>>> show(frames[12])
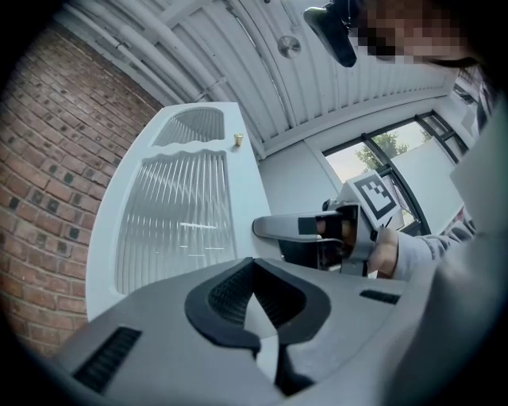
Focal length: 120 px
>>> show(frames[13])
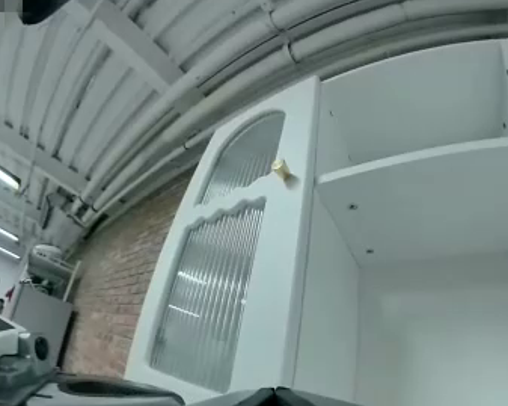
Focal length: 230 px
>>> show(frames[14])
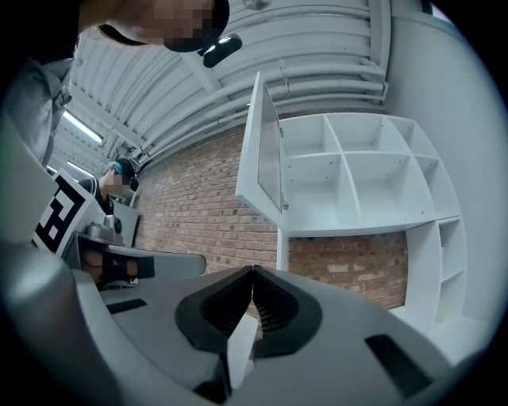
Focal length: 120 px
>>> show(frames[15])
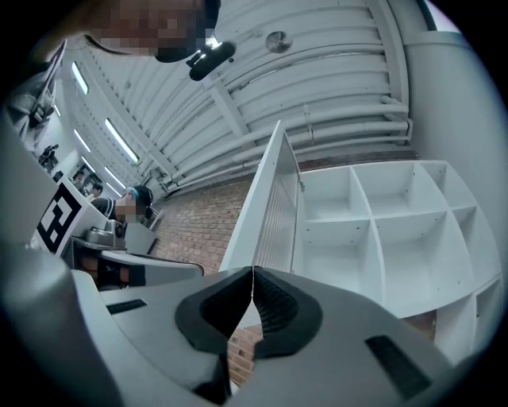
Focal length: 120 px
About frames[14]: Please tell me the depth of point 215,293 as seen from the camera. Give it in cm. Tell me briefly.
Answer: The camera is 7 cm from point 215,293.
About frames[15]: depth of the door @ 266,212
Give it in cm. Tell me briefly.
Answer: The depth is 21 cm.
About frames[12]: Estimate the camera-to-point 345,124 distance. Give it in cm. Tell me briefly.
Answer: Close to 135 cm.
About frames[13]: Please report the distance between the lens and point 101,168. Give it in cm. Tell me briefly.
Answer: Maybe 181 cm.
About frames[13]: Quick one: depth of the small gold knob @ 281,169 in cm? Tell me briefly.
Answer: I'd estimate 30 cm.
